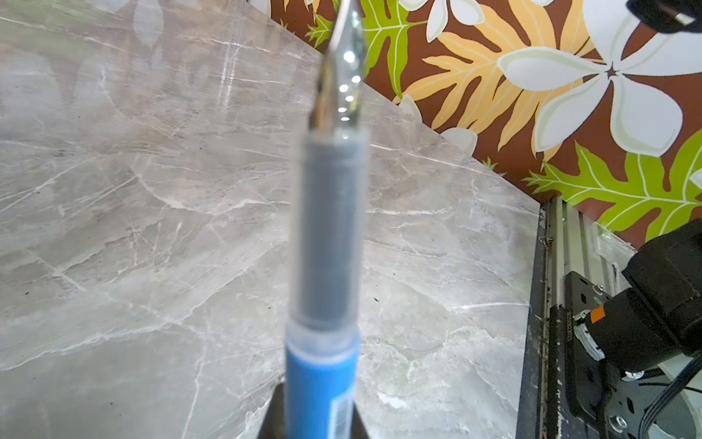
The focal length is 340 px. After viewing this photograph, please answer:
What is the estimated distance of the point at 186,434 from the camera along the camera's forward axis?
19.3 centimetres

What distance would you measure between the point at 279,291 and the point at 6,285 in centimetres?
18.0

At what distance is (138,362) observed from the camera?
0.202 metres

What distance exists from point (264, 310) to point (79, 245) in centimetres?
14.2

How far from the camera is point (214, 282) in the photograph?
0.852 ft

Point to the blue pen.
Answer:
[322,278]

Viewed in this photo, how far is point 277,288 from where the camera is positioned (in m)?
0.282

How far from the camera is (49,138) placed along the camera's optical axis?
0.271 m

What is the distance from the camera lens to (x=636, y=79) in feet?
1.760

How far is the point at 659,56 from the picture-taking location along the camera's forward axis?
1.690 feet

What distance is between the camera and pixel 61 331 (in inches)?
7.59

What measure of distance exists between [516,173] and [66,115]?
0.676 metres

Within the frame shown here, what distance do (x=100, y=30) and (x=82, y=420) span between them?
444 mm

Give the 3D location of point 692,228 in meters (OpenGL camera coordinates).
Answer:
(0.288, -0.006, -0.335)

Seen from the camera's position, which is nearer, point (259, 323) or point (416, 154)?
point (259, 323)

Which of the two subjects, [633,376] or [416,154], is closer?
[633,376]

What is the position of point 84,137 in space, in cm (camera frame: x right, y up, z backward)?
(-24.6, 7.1, -28.9)

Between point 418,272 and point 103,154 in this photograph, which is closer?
point 103,154
